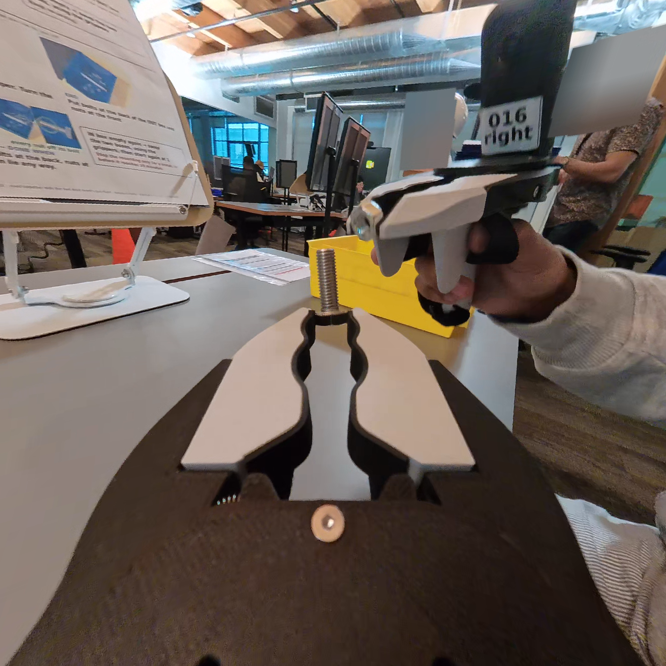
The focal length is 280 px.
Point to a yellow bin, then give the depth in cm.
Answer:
(375, 284), 46.3 cm

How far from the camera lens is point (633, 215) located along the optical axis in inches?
153.72

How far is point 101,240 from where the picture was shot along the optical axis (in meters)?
3.765

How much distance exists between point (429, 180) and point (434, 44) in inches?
208.43

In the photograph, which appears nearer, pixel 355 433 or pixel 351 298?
pixel 355 433

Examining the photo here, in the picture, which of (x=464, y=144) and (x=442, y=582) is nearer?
(x=442, y=582)

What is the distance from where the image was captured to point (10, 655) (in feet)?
0.376

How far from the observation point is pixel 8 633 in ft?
0.394

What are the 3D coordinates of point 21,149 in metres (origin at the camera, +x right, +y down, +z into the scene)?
(-0.306, -0.180, 0.275)

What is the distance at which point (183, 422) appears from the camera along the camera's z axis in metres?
0.073

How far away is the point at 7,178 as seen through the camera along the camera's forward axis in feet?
0.868

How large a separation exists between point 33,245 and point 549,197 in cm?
545.1

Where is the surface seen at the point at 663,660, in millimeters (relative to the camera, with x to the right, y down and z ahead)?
(209, 207, 176)

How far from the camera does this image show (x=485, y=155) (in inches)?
8.59

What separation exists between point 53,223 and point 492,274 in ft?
1.426

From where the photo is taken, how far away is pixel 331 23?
4489 mm

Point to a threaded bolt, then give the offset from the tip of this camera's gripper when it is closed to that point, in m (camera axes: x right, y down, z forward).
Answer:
(326, 281), offset (-0.001, -0.015, -0.011)

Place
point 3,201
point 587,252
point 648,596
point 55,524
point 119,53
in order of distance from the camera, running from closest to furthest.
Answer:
point 55,524
point 648,596
point 3,201
point 119,53
point 587,252

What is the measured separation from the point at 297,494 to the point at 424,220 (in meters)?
0.186
